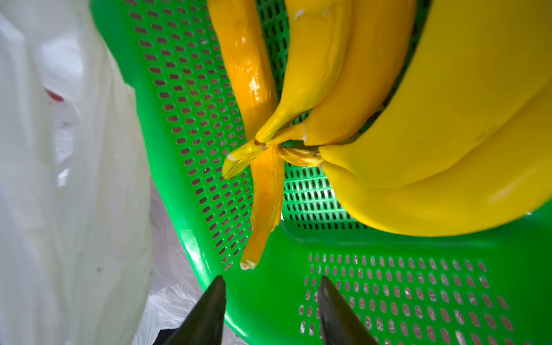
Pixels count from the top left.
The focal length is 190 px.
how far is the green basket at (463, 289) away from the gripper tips 14.5 cm.
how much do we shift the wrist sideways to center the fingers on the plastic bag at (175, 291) Left 18.5 cm.
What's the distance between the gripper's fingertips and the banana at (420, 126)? 9.3 cm.
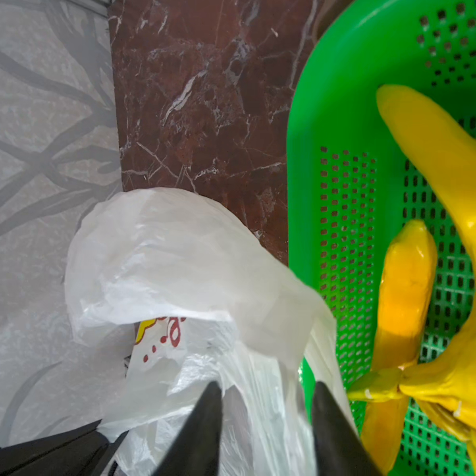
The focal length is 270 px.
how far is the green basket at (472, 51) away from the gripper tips 20.0 cm.
